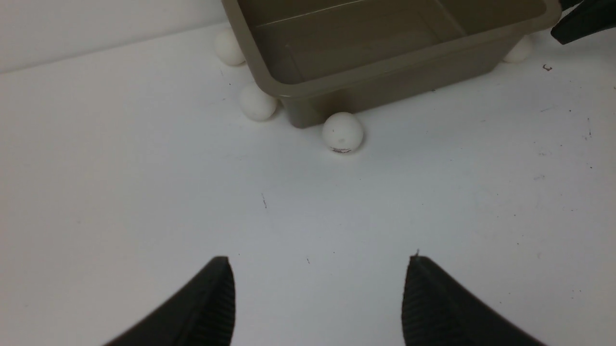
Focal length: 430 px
* **depth of the spot at pixel (x=246, y=41):** 15.5 inches
* **distance between the spot at pixel (x=537, y=239) and the spot at pixel (x=60, y=15):** 21.1 inches
* **closer to camera (the spot at pixel (x=60, y=15) vs the spot at pixel (x=537, y=239)):** the spot at pixel (x=537, y=239)
* **Euclidean distance the spot at pixel (x=562, y=146) to the spot at pixel (x=246, y=41):** 13.2 inches
